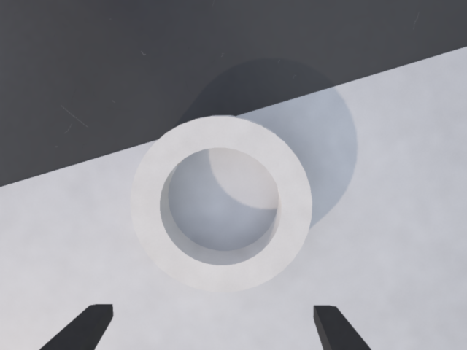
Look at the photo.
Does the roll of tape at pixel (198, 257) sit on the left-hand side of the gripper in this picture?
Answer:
Yes
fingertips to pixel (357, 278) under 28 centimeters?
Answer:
Yes
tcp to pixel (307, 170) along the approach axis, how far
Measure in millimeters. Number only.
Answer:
130
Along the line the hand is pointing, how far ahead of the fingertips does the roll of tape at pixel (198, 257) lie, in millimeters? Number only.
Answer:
113
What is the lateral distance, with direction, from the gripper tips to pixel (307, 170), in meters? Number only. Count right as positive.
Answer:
0.054
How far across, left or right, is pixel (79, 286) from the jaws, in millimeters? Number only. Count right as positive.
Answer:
-109
